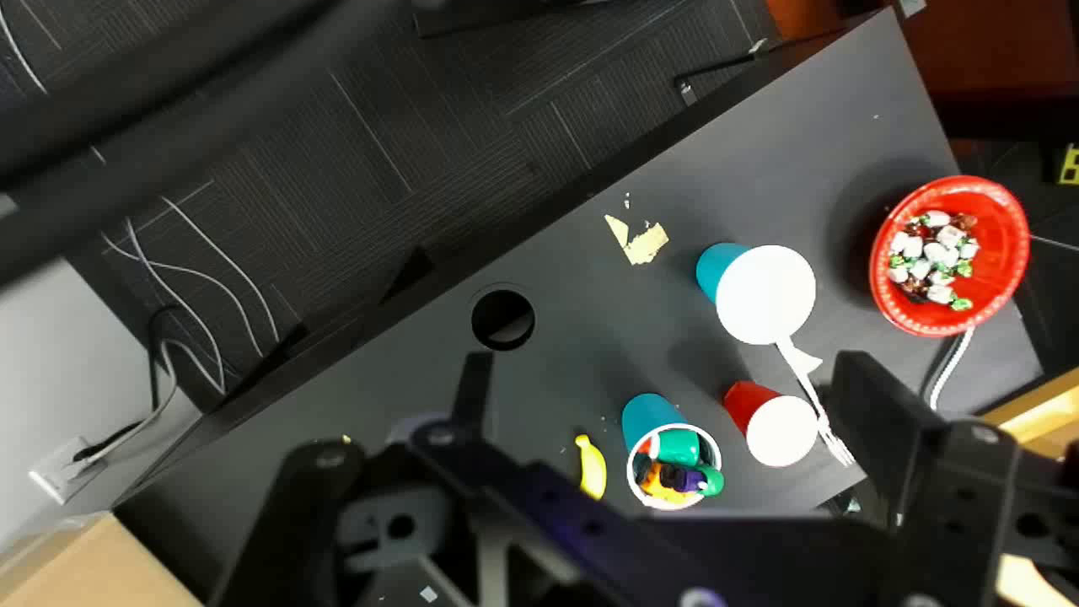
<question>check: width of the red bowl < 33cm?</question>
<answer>yes</answer>
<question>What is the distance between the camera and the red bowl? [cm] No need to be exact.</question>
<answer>66cm</answer>
